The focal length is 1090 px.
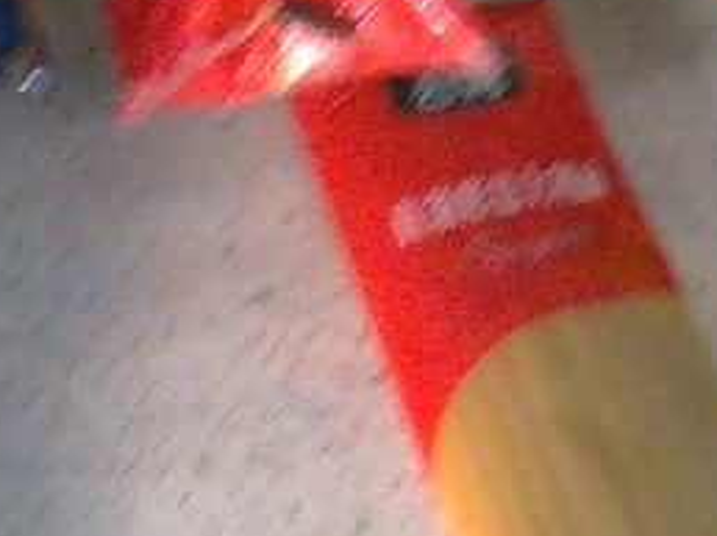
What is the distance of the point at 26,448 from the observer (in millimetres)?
261

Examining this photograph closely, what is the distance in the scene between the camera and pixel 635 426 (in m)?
0.266

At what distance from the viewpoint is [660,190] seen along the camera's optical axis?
338 mm

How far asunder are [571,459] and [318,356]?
0.237 feet

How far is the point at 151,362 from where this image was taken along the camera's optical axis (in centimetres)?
27.9

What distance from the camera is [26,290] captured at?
282 mm

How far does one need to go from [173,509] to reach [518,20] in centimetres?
16.9

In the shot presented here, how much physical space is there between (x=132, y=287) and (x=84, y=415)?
3.8 cm

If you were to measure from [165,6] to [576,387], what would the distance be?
13.1cm

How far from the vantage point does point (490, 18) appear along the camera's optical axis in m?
0.320

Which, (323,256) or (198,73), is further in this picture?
(323,256)

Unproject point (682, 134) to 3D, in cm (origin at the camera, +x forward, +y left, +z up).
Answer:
(35.1, -10.1, 4.1)

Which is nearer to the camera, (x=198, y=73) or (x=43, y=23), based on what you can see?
(x=198, y=73)

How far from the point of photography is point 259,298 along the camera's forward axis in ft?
0.964

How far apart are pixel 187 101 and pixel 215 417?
0.280 ft

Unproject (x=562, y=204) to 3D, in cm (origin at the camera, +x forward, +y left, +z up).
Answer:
(29.3, -5.4, 1.6)

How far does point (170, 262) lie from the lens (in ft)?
0.965

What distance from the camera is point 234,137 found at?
31.8 cm

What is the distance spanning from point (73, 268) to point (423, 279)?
93 mm

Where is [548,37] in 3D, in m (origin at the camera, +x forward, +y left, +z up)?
(0.323, -0.054, 0.065)
